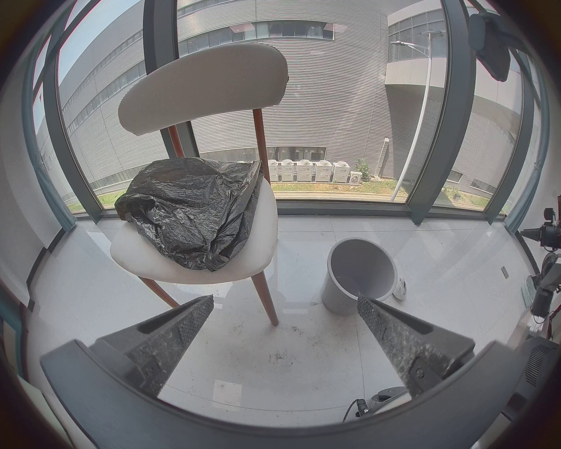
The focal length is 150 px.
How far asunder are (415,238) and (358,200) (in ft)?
1.418

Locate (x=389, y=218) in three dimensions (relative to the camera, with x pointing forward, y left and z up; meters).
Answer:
(0.855, -0.707, 0.044)

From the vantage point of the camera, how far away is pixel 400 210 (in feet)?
2.729

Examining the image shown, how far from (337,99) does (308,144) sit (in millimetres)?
252

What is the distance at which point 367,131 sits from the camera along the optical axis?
610 millimetres

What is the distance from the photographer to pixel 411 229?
78.2 centimetres

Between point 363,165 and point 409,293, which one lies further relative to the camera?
point 363,165

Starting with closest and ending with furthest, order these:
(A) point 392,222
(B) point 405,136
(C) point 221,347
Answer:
(C) point 221,347, (B) point 405,136, (A) point 392,222

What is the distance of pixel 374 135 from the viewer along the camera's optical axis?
62.1 centimetres

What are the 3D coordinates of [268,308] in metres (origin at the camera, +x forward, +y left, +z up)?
(0.365, 0.030, -0.216)

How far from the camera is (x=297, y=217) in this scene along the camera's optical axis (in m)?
0.882

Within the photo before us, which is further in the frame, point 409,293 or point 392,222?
point 392,222

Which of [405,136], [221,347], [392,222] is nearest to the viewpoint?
[221,347]

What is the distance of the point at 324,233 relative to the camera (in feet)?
2.606

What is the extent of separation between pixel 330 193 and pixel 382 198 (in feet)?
1.192

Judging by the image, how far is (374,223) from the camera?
836mm

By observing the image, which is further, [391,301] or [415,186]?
[415,186]

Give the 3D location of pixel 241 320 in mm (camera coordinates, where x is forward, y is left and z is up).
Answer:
(506, 144, -359)

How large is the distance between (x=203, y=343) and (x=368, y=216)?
3.488ft

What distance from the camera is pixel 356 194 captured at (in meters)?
0.863

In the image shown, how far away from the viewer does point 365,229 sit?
2.637ft

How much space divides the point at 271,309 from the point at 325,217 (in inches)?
25.39

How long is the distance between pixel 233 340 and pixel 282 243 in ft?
1.560
